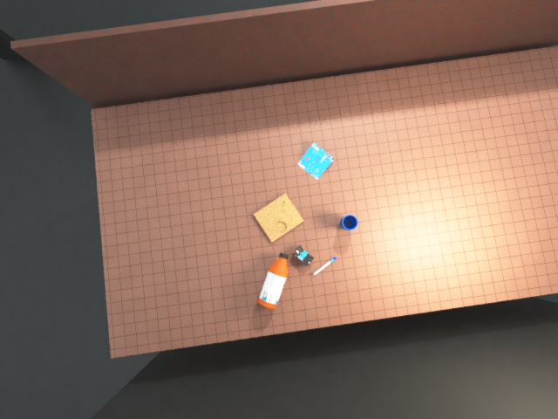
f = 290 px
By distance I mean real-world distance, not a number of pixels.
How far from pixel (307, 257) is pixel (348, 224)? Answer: 7.1 in.
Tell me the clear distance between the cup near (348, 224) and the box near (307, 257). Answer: 5.4 in.
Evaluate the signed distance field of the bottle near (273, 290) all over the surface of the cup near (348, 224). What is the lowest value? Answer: 7.9 in.
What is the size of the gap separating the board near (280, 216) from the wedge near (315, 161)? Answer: 4.3 in.
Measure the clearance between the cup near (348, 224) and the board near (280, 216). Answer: 4.8 in.
